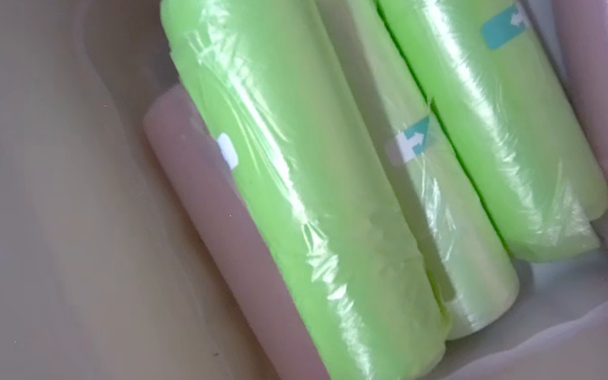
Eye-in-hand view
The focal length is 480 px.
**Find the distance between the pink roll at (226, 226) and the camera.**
18.6 centimetres

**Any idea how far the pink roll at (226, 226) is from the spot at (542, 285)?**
14.2 centimetres

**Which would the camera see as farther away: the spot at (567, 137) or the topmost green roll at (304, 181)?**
The spot at (567, 137)

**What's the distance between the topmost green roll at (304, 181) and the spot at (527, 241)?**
9.8 centimetres

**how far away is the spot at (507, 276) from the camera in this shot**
18.1 centimetres

